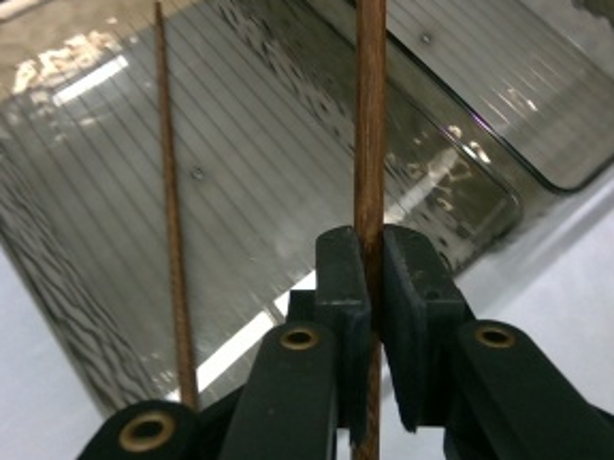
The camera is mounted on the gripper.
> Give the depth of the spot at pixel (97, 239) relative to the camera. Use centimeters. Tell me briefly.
Roughly 24 centimeters from the viewpoint.
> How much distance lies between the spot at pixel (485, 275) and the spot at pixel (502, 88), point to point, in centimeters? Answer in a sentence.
It's about 12 centimeters.
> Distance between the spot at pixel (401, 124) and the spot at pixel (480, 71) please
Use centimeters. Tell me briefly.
About 11 centimeters, straight-line.
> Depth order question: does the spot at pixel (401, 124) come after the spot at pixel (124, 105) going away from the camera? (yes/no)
no
